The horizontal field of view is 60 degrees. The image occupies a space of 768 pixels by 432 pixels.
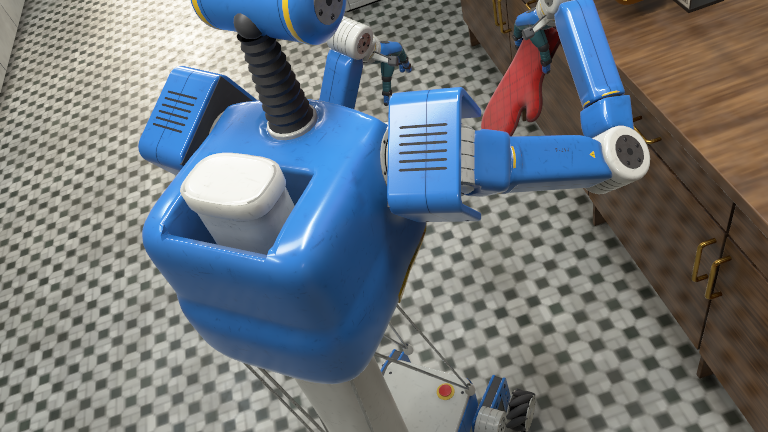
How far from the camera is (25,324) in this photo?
270.7 cm

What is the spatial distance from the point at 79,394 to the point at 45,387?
0.16m

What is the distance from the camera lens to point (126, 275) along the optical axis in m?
2.77

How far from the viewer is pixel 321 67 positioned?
3461mm

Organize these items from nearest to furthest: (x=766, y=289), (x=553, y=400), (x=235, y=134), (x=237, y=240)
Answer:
(x=237, y=240) → (x=235, y=134) → (x=766, y=289) → (x=553, y=400)

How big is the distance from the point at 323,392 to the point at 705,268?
1000 millimetres

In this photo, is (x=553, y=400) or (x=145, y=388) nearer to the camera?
(x=553, y=400)

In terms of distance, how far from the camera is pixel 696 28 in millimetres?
1676

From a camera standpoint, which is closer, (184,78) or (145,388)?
(184,78)

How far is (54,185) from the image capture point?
329.7 centimetres

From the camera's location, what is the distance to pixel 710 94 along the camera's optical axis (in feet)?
4.96

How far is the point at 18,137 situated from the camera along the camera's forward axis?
366.9 cm

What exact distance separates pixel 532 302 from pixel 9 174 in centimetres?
277.4

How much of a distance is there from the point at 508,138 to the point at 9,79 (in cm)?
410.7

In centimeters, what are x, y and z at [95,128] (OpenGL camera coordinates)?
(-154.5, 46.9, -355.6)

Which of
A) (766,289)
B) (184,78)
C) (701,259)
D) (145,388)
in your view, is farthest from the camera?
(145,388)

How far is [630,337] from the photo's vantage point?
82.01 inches

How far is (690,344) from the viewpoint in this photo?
6.642 feet

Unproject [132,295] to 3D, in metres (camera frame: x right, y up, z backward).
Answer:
(-1.016, -0.321, -2.681)

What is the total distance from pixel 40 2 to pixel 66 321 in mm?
3167

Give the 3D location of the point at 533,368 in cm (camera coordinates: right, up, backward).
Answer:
(47.0, -47.9, -208.7)

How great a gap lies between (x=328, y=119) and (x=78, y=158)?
2.84 m

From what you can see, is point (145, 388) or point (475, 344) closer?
point (475, 344)
